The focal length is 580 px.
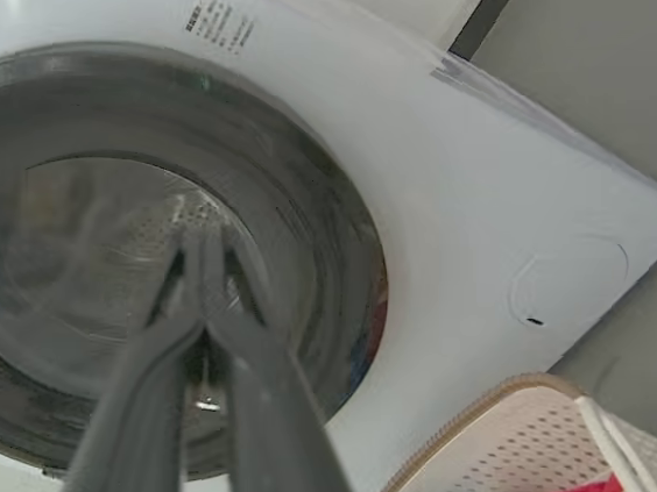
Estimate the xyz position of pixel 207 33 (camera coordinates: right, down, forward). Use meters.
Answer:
(-0.088, -0.158, 0.413)

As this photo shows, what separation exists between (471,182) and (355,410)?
285 mm

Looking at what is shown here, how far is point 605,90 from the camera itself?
2.633 ft

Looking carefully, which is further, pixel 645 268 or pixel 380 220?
pixel 645 268

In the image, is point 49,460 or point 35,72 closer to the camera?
point 35,72

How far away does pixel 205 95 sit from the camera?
0.396 m

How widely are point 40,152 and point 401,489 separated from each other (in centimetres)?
48.1

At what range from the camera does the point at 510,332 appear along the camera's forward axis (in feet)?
2.088

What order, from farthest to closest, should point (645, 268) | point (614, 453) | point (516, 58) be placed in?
point (516, 58) > point (645, 268) > point (614, 453)

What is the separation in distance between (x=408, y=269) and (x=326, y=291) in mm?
91

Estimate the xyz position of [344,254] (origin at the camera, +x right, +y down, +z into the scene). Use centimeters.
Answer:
(1.1, 0.6, 49.7)

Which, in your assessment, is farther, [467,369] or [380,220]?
[467,369]

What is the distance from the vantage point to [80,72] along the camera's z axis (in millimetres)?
367

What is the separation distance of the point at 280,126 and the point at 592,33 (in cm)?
61.6

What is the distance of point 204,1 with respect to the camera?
0.401 m

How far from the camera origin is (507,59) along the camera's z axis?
998 millimetres

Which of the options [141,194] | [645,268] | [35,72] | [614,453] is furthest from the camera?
[645,268]

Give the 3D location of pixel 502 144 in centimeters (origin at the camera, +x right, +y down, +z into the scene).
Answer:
(14.0, -8.5, 51.5)

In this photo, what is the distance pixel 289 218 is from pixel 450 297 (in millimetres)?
198

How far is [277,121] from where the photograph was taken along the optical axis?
42.1cm

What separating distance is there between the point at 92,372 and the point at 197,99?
0.364m

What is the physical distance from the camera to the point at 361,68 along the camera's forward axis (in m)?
0.453

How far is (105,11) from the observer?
38.9 cm
